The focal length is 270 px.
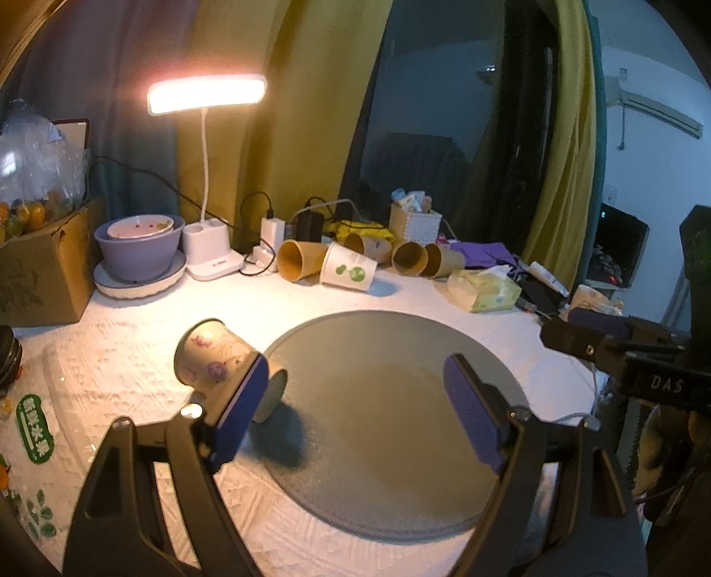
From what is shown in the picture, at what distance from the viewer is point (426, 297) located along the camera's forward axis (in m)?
0.472

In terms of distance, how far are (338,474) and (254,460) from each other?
0.066 m

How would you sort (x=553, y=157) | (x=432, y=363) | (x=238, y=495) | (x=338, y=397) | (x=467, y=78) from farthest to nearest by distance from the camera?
(x=553, y=157) > (x=467, y=78) > (x=432, y=363) > (x=338, y=397) > (x=238, y=495)

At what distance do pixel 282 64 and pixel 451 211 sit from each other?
0.866 metres

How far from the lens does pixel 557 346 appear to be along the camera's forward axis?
12.5cm

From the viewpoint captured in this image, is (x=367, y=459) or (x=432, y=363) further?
(x=432, y=363)

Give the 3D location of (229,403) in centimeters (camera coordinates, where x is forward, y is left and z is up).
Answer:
(7.8, 4.1, -3.9)

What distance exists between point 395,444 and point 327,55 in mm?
592

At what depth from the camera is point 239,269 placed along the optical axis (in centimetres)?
45.6

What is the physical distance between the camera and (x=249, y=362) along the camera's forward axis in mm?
100

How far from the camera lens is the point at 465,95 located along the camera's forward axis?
30.47 inches

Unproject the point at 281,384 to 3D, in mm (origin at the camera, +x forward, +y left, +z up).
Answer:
(218, 62, -84)

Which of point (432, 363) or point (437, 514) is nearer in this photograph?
point (437, 514)

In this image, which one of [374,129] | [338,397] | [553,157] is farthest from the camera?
[553,157]

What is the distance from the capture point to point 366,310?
406mm

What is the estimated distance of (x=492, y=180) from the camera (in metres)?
1.072

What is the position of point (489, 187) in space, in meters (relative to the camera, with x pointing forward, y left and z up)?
(1.097, -0.632, 0.463)

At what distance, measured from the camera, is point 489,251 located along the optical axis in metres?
0.658

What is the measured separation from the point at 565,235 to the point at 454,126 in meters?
0.656

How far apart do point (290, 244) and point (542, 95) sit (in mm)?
1287

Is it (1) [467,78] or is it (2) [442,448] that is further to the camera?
(1) [467,78]

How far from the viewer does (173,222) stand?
37.6cm

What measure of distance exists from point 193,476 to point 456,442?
0.764 feet
